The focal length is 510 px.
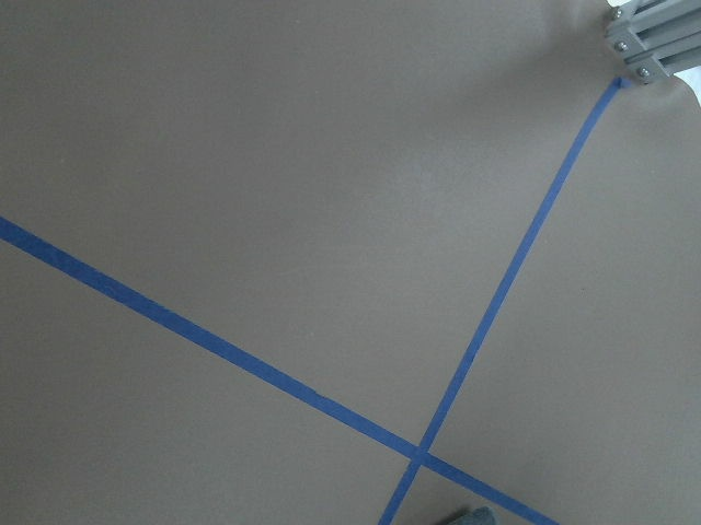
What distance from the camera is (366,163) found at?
1.145ft

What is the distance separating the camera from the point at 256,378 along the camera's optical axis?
0.33 m

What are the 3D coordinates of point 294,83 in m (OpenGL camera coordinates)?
(-0.036, 0.117, -0.327)

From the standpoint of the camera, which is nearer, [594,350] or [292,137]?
[292,137]

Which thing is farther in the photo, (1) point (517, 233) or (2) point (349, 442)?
(1) point (517, 233)

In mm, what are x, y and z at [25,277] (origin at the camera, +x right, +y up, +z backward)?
(-177, -7, -277)

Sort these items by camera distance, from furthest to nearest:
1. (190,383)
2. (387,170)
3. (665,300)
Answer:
1. (665,300)
2. (387,170)
3. (190,383)

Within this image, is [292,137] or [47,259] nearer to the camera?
[47,259]

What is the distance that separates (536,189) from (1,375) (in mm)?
382

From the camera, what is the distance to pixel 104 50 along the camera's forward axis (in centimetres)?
28.5

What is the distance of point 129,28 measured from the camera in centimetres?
28.9

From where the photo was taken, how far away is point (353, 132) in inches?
13.55

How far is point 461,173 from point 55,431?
1.023 ft

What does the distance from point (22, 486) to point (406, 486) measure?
0.25m

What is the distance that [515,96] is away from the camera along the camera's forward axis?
393 millimetres

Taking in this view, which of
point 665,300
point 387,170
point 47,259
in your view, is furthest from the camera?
point 665,300

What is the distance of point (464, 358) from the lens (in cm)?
39.1

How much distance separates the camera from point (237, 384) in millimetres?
324

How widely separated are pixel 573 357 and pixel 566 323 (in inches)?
1.22

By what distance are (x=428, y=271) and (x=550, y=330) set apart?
0.420 feet

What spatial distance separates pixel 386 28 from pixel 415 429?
287 millimetres

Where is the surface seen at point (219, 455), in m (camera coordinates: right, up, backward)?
(-0.083, -0.121, -0.322)

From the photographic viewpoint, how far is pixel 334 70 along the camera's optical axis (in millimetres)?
337
